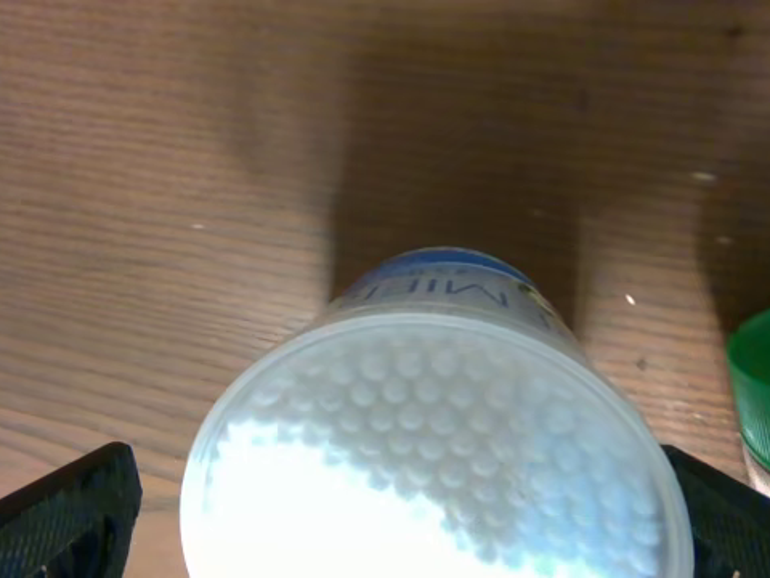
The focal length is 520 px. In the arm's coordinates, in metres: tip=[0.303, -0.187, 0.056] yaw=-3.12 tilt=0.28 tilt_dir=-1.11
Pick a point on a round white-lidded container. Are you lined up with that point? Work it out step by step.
Round white-lidded container: at (421, 448)
Where the gripper would land: (379, 474)
Gap right in the picture ~ 0.008 m
Gap up in the picture ~ 0.015 m
Picture right, in the arm's axes = (cos(yaw), sin(yaw)) = (cos(-3.12), sin(-3.12)) = (-1.000, -0.022)
Picture up, in the arm's axes = (-sin(yaw), cos(yaw)) = (0.022, -1.000)
Move = gap right * picture right + gap up * picture up = 0.008 * (-1.000, -0.022) + 0.015 * (0.022, -1.000) = (-0.008, -0.015) m
Target = tip + move = (0.303, -0.187) + (-0.008, -0.015) = (0.295, -0.202) m
Length of the move = sqrt((-0.008)**2 + (-0.015)**2) = 0.017 m
Lined up (within 0.02 m)? 0.017 < 0.02, so yes
